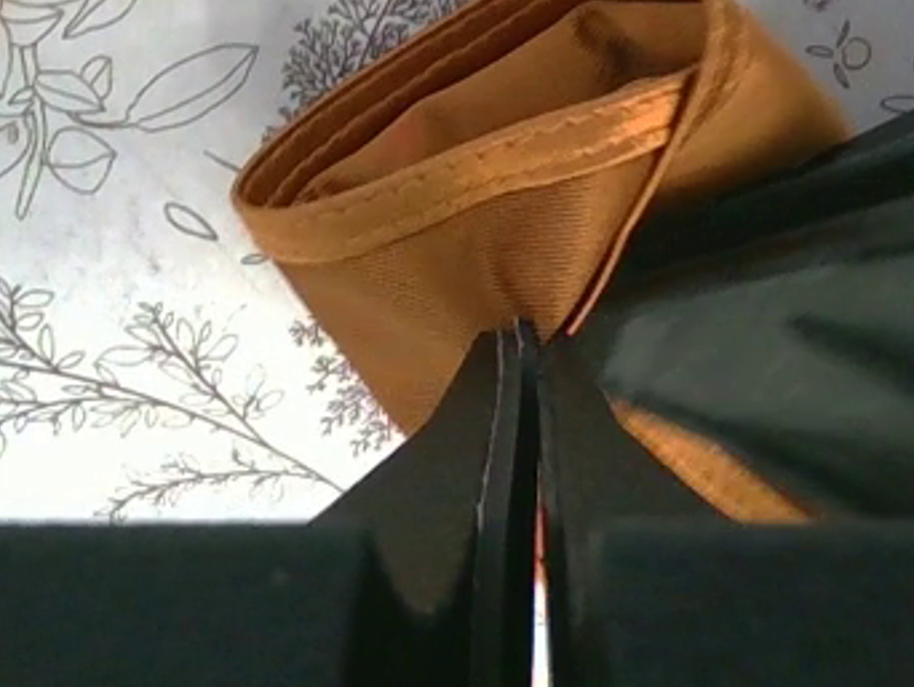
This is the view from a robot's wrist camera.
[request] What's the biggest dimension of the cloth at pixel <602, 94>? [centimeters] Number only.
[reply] 6.9
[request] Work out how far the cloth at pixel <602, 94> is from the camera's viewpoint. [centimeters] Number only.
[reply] 15.5
